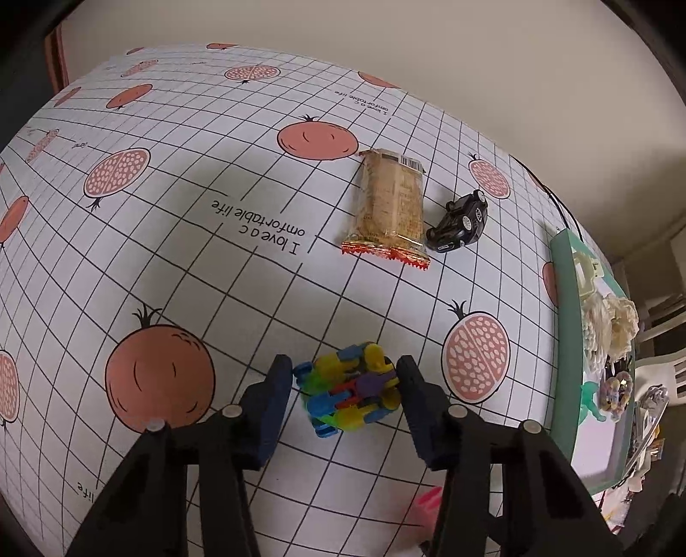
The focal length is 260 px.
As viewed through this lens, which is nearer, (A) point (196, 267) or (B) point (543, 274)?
(A) point (196, 267)

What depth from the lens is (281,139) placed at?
7.46 inches

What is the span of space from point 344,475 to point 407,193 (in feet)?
0.58

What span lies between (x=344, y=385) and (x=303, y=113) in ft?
0.80

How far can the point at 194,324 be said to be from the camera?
0.12 metres

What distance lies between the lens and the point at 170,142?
0.16 meters

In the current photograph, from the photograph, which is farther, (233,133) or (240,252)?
(233,133)

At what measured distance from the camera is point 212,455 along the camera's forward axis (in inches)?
2.15

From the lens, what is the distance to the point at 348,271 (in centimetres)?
15.9

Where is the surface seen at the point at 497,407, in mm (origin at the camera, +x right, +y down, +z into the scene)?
(111, 80, 151)

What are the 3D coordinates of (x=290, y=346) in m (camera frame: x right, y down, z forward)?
(-0.027, 0.027, 0.135)

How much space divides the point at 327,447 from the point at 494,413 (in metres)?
0.12

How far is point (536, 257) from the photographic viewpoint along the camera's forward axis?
223 mm

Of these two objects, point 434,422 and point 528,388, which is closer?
point 434,422

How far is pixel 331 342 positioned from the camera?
14.1 cm

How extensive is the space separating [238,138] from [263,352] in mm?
174

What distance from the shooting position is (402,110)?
0.26m

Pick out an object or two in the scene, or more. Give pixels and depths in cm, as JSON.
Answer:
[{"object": "black car", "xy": [461, 223], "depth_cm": 15.4}, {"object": "snack pack", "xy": [388, 206], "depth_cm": 15.6}, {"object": "block toy", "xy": [352, 392], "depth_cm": 9.9}]
